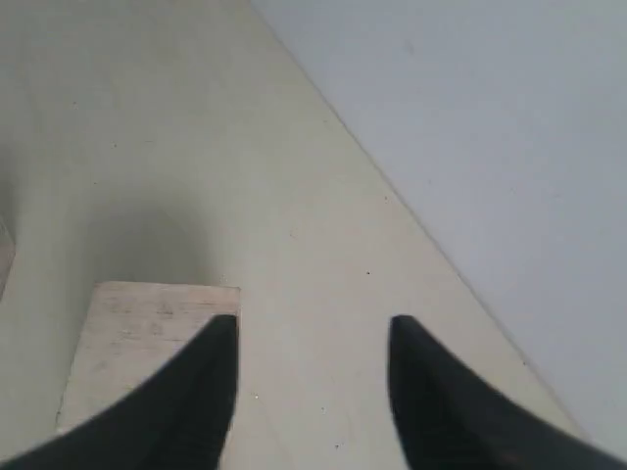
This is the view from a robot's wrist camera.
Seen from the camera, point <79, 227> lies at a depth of 0.373 m.
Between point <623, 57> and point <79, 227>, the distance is 0.367 m.
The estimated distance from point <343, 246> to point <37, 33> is 0.389 m.
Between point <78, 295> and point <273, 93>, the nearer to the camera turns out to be point <78, 295>.
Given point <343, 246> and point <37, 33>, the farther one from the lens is point <37, 33>.
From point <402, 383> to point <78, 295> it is 0.311 m.
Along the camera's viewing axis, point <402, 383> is 0.085 m out.
